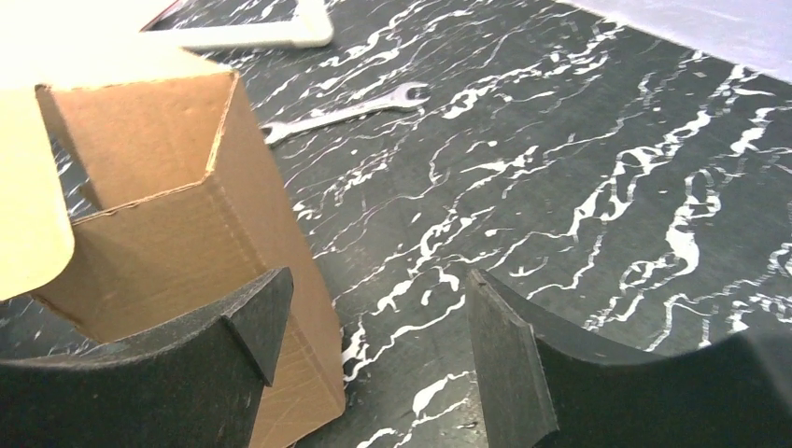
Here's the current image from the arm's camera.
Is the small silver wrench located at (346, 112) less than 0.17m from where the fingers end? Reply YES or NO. NO.
